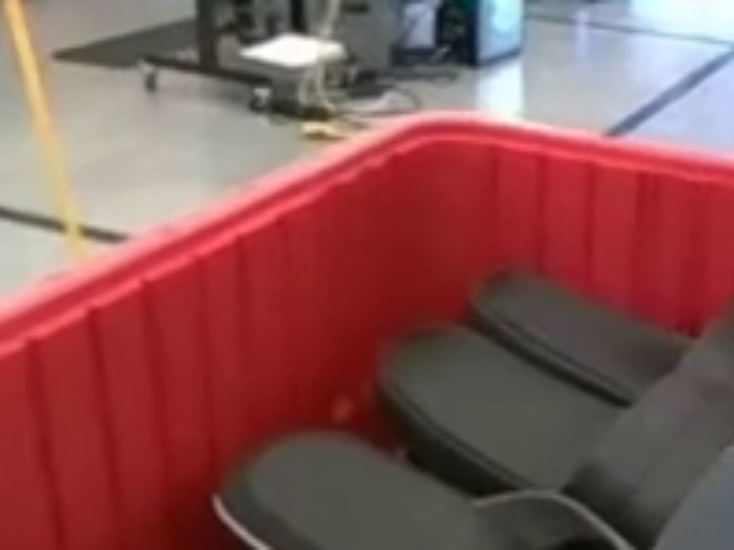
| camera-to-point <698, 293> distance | 66.2cm |
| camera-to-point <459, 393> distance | 58.1cm |
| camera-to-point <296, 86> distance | 499.1cm |
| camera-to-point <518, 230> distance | 71.2cm |
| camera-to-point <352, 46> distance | 545.8cm |
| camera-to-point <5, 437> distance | 48.3cm |
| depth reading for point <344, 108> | 486.1cm |
